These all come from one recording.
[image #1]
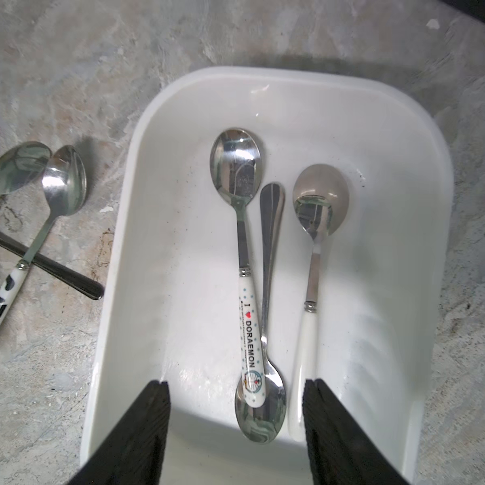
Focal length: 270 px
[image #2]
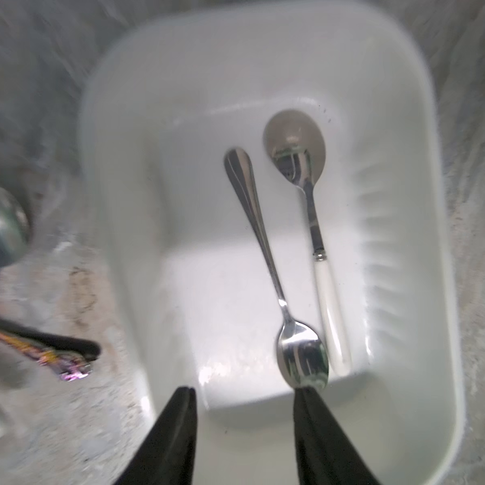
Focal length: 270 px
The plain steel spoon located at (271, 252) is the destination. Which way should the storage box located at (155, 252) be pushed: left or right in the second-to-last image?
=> Right.
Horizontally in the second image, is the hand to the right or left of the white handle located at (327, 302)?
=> Left.
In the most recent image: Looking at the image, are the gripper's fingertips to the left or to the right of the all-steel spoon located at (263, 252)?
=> Left.
